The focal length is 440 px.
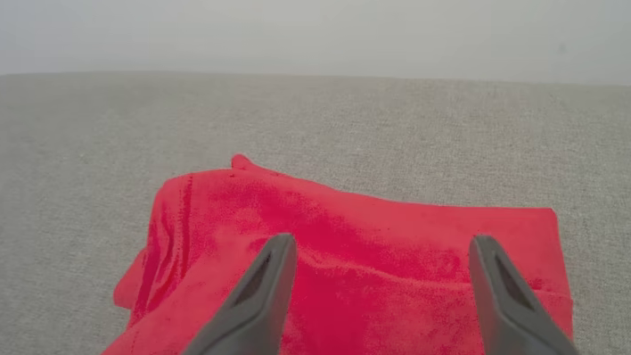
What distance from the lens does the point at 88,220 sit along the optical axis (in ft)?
1.090

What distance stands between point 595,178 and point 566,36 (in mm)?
342

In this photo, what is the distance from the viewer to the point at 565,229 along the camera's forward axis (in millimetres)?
253

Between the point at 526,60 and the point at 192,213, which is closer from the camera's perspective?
the point at 192,213

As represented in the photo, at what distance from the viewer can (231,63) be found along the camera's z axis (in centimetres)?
73.3

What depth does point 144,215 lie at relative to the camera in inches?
12.78

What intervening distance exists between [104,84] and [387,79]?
1.068 ft

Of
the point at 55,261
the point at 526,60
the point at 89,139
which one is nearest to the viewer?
the point at 55,261

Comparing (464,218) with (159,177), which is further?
(159,177)

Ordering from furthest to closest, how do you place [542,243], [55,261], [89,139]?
[89,139]
[55,261]
[542,243]

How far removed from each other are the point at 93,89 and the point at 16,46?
1.533 ft

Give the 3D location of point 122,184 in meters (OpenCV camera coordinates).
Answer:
(-0.146, 0.005, 0.356)

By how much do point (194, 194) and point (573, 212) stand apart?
234 millimetres

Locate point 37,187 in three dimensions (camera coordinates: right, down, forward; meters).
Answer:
(-0.217, 0.008, 0.374)

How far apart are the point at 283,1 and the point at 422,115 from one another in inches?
13.96

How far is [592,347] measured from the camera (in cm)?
20.0

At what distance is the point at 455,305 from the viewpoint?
179 millimetres

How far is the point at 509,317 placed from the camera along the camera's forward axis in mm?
77

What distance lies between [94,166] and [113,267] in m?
0.123

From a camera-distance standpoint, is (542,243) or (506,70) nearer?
(542,243)

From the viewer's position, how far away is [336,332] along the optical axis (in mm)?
188

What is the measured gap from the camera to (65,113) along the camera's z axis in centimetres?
47.6

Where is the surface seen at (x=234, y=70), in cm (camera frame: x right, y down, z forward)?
(-13.0, -17.6, 73.9)
